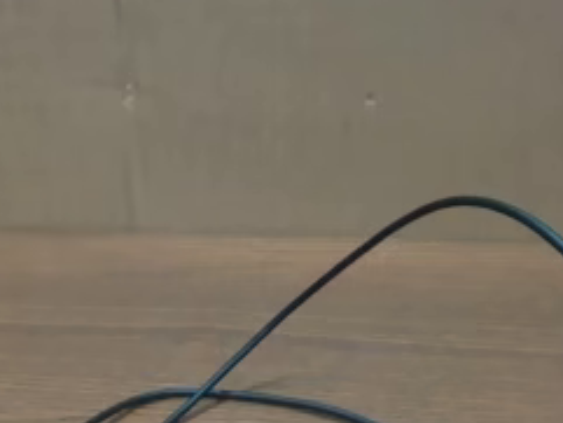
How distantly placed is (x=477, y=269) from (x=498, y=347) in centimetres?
11.0

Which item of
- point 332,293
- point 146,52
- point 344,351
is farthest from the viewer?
point 146,52

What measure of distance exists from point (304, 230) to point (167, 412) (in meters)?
0.258

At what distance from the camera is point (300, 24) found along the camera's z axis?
23.04 inches

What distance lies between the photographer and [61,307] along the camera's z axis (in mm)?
527

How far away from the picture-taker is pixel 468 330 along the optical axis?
1.641 feet

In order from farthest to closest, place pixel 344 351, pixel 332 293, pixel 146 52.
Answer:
pixel 146 52
pixel 332 293
pixel 344 351

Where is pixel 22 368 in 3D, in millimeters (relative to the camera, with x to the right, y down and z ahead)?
(-161, 97, 456)

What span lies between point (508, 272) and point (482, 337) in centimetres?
10.3

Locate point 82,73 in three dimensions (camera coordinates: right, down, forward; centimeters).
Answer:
(-16.0, -11.0, 61.1)

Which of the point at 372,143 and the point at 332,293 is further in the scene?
the point at 372,143

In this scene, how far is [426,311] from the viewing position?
1.719ft

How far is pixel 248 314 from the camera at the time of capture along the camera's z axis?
0.520m

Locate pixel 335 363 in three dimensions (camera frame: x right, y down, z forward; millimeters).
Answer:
(33, 94, 463)

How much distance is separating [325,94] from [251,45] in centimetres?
6.9

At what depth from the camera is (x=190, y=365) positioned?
18.10 inches

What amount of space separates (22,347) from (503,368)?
0.994 ft

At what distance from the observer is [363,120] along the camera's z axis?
606mm

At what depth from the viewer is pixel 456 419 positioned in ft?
1.350

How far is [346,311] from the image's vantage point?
0.524 meters

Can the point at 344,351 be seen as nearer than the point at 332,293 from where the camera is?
Yes

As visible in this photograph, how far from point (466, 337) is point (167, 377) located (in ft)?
0.634
